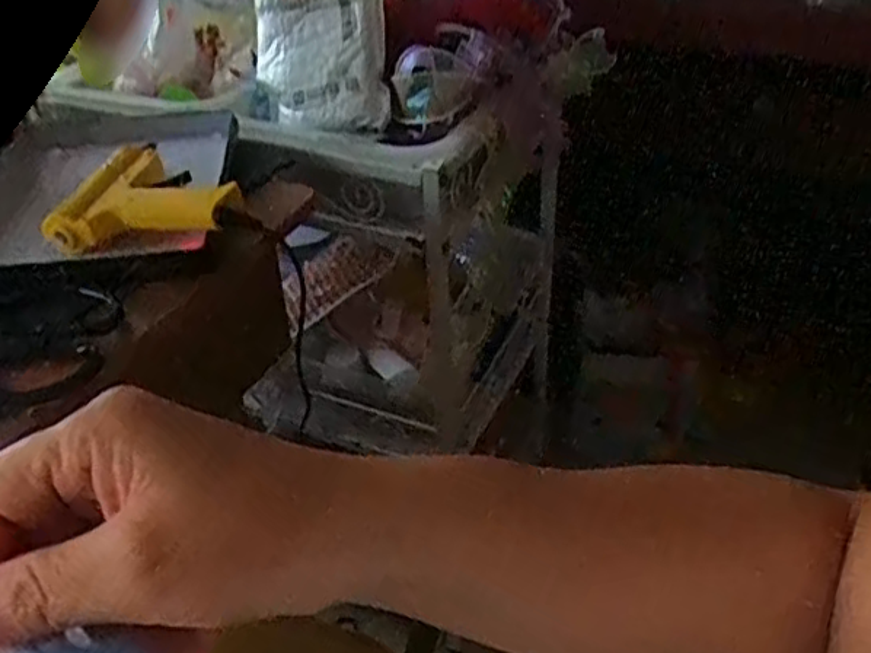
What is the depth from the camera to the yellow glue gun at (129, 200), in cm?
58.2
